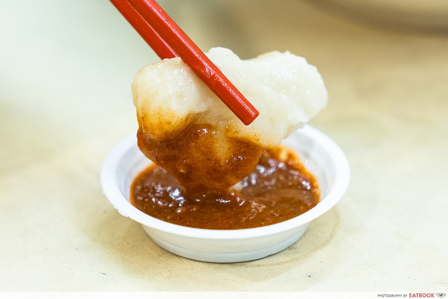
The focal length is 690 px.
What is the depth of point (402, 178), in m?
0.252
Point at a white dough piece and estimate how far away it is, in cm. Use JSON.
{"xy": [251, 77], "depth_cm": 20.2}
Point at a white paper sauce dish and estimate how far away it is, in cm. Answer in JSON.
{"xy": [230, 239], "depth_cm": 19.0}
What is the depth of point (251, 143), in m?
0.207
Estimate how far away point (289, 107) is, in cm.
20.9
